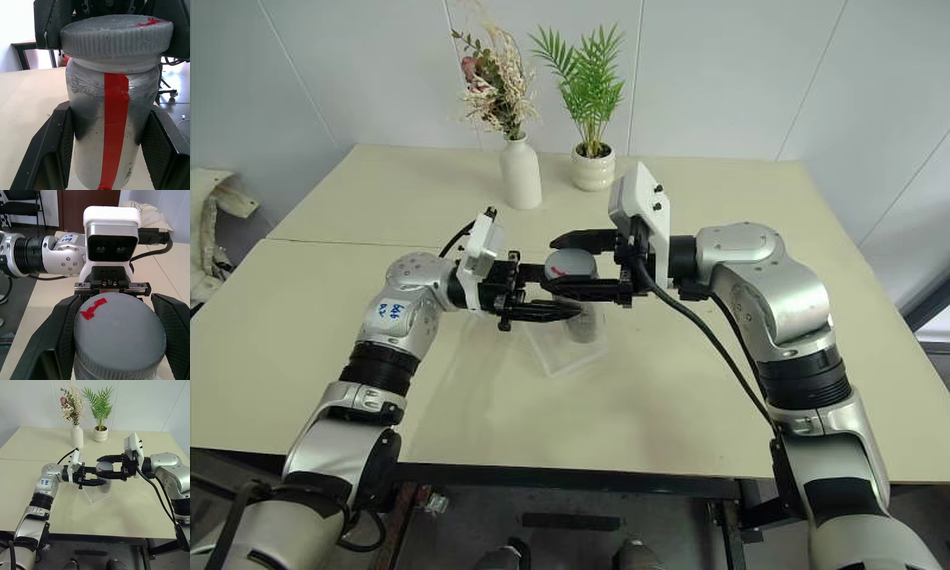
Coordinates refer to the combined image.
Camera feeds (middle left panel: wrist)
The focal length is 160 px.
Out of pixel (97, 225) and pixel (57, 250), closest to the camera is pixel (97, 225).
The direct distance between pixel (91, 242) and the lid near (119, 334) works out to 3.1 inches.
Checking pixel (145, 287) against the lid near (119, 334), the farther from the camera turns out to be pixel (145, 287).
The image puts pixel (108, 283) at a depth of 5.8 inches.
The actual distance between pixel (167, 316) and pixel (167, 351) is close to 0.7 inches.
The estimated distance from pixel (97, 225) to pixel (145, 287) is 2.9 inches.
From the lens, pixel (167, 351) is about 3.1 inches away.
